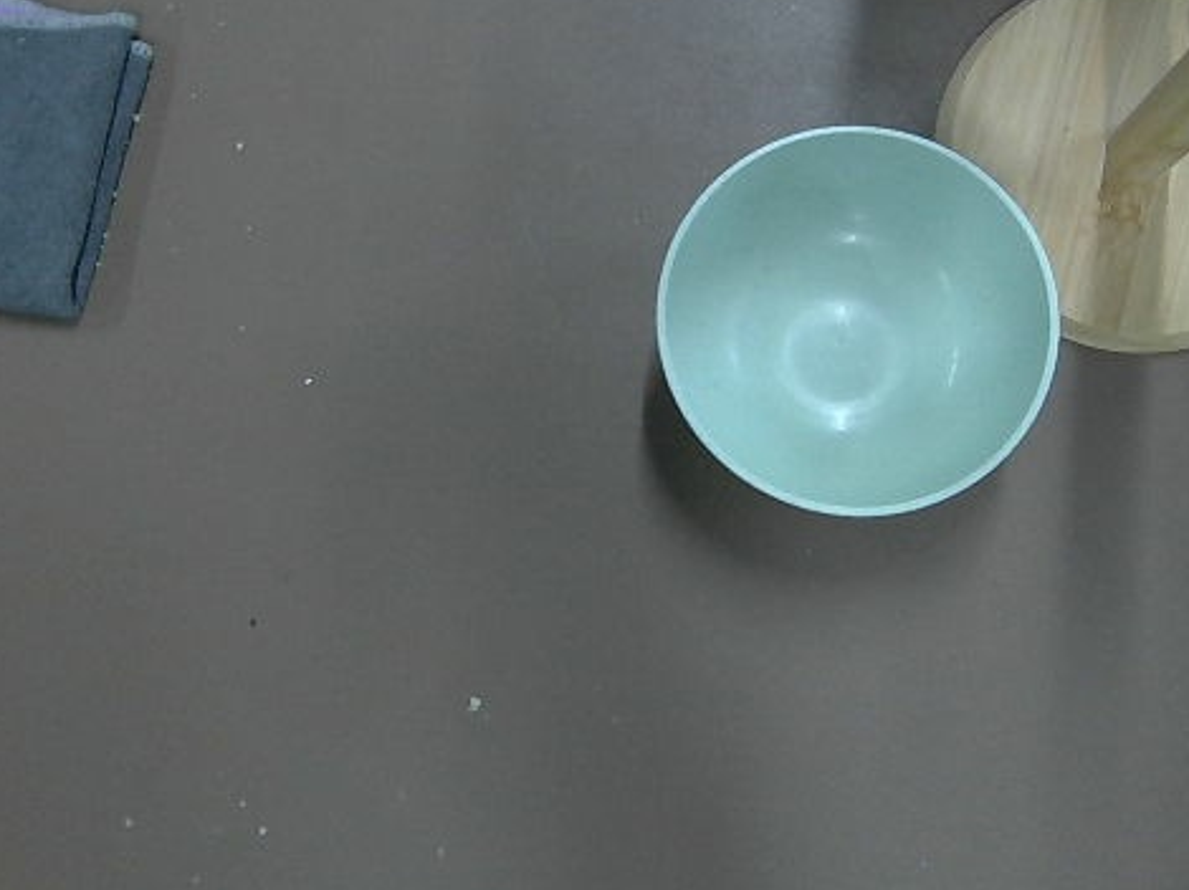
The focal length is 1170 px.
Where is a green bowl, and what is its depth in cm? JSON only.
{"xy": [861, 309], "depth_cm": 44.0}
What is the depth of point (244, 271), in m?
0.47
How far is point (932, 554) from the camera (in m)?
0.43
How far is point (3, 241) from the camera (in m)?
0.46
